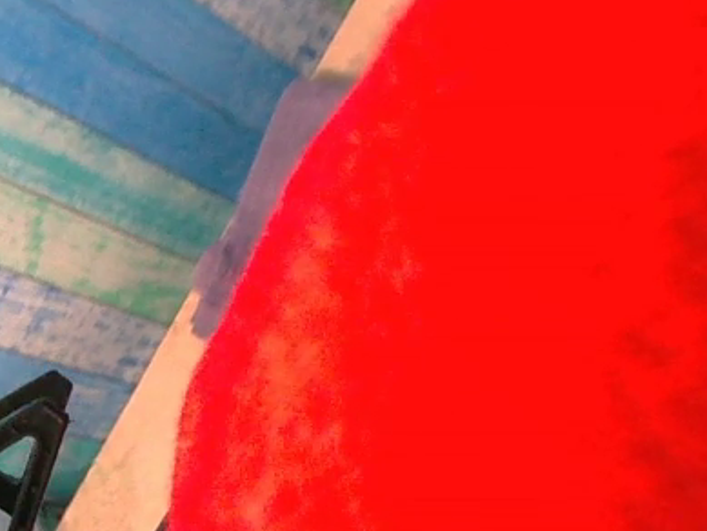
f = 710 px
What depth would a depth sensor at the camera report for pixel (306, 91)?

About 667 millimetres.

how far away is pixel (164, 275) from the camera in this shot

Its depth is about 782 millimetres.

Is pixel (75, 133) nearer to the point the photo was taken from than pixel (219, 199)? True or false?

True

